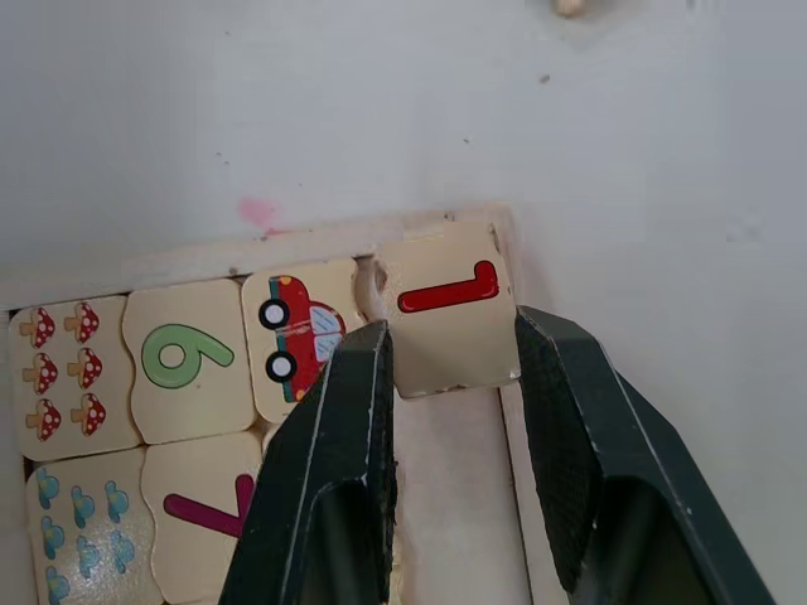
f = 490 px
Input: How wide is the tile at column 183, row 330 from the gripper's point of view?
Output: Maybe 2.6 centimeters.
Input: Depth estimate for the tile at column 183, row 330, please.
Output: Roughly 11.4 centimeters.
